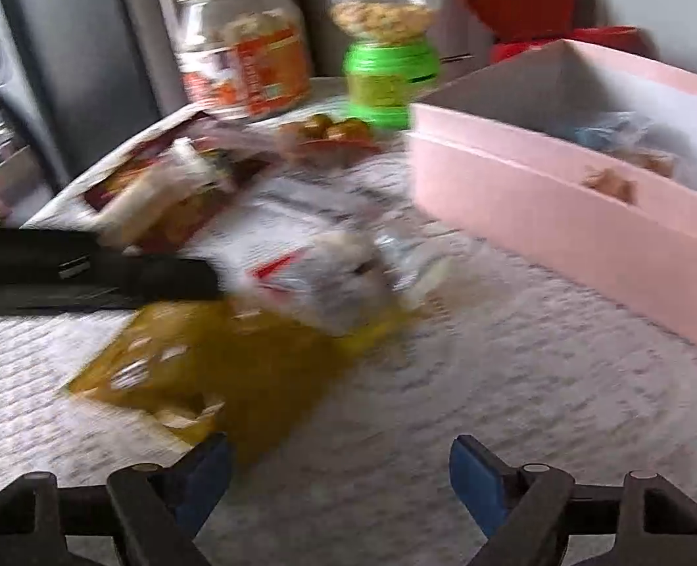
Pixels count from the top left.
The scene depth at the surface at 125,206 is 272 mm.
Relative to the camera, the surface at 683,461 sits at a depth of 138 mm.
The distance from the camera to the surface at 300,385 comes out to 181 mm.
Along the camera's viewing axis, the surface at 88,482 is 166 mm out.
The distance between the lens and the surface at 275,36 is 392 mm.
The surface at 48,334 has a depth from the camera of 240 mm.
Measured point to point, the surface at 683,461 and the surface at 275,36 are 422 mm apart.
